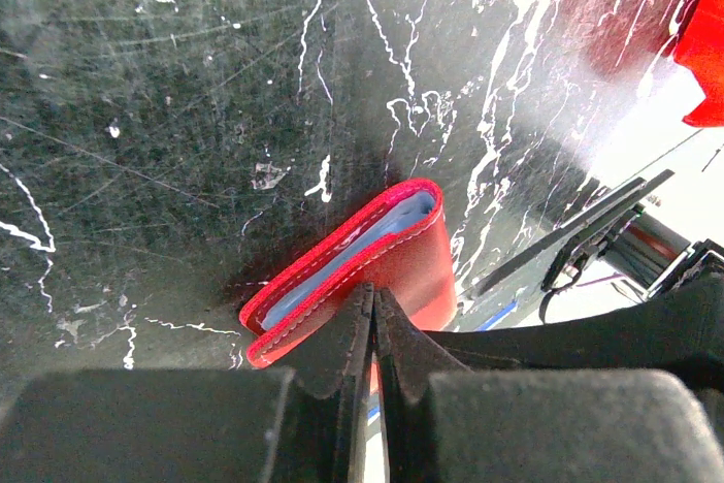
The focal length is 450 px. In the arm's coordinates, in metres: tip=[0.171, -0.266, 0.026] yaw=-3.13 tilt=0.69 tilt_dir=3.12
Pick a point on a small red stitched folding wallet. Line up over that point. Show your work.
Small red stitched folding wallet: pixel (385, 250)
Spot straight below the gripper: (344, 264)
Gap right in the image ≈ 0.005 m
Gap up in the image ≈ 0.019 m
Image right, in the arm's axes = (cos(yaw), sin(yaw)) = (cos(-3.13), sin(-3.13)) = (-1.000, -0.012)
Image up, in the arm's axes = (-sin(yaw), cos(yaw)) = (0.012, -1.000)
Move = gap right * image right + gap up * image up = 0.005 * (-1.000, -0.012) + 0.019 * (0.012, -1.000) = (-0.005, -0.019) m
Target = tip + move = (0.171, -0.266) + (-0.005, -0.019) = (0.166, -0.285) m
Length of the move = sqrt((-0.005)^2 + (-0.019)^2) = 0.01965 m
Already lined up (within 0.02 m)? 0.01965 < 0.02, so yes
